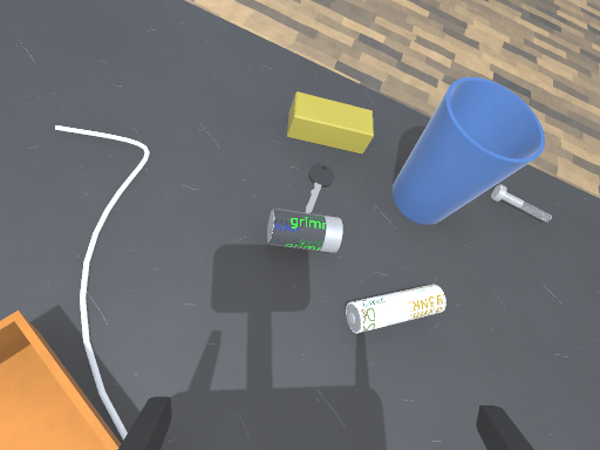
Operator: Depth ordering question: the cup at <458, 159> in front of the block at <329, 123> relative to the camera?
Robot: yes
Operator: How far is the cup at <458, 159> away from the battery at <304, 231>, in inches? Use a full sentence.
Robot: The direct distance between the cup at <458, 159> and the battery at <304, 231> works out to 4.5 in.
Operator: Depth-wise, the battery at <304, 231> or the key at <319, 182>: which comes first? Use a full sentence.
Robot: The battery at <304, 231> and the key at <319, 182> differ in depth, and the closer of them is the battery.
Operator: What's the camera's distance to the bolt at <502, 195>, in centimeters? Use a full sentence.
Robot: Seen from the camera, the bolt at <502, 195> lies at a depth of 37.9 cm.
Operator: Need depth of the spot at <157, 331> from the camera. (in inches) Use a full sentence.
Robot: Seen from the camera, the spot at <157, 331> lies at a depth of 10.1 in.
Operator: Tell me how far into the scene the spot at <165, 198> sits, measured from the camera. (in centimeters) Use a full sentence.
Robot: The camera is separated from the spot at <165, 198> by 30.1 cm.
